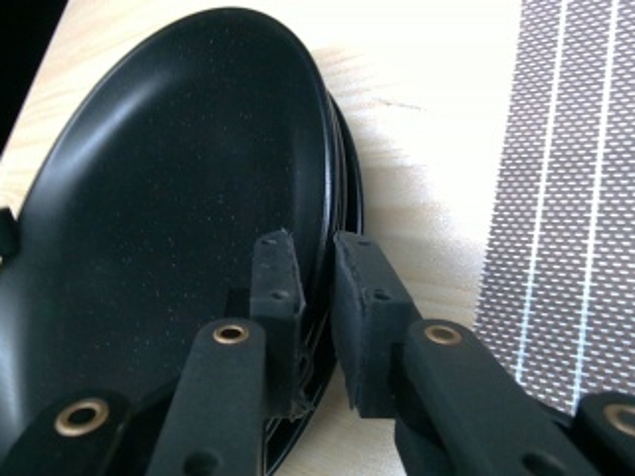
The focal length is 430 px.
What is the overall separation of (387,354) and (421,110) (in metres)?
0.11

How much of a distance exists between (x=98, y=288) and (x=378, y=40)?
0.583ft

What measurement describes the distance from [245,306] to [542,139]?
0.11 meters

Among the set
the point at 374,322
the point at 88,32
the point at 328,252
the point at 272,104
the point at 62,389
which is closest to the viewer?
the point at 374,322

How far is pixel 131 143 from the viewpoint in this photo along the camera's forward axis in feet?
0.73

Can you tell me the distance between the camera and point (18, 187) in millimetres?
370

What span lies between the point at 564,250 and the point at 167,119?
0.18 metres

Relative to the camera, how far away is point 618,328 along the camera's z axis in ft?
0.37

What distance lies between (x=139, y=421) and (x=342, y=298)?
0.04m

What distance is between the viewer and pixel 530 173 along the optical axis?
5.32 inches

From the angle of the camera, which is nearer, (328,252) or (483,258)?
(328,252)

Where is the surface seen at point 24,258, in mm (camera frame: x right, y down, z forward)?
(-162, 12, 224)

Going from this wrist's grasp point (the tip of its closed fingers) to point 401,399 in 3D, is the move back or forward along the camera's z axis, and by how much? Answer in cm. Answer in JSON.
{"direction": "back", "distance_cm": 3.9}

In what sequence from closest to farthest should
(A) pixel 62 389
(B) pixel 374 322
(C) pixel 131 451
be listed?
(C) pixel 131 451
(B) pixel 374 322
(A) pixel 62 389

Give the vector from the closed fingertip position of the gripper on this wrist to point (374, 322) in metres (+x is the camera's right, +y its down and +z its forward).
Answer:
(0.012, 0.008, -0.037)

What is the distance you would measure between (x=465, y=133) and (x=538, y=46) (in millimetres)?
35

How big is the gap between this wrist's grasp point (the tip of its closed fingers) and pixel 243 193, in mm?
75

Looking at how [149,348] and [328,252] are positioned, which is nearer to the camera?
[328,252]

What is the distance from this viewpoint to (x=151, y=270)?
0.646ft

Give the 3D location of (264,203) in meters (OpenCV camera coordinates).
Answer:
(-0.021, -0.014, 0.167)

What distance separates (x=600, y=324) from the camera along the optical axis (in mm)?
114

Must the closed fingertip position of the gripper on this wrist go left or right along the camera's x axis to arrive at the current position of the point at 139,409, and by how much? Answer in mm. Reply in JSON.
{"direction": "left", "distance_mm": 23}

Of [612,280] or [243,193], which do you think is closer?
[612,280]

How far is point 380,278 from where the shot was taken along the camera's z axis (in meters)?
0.08

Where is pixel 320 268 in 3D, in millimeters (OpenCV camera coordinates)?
(0, 7, 99)

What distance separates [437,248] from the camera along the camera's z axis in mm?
143

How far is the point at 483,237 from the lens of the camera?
0.14 metres
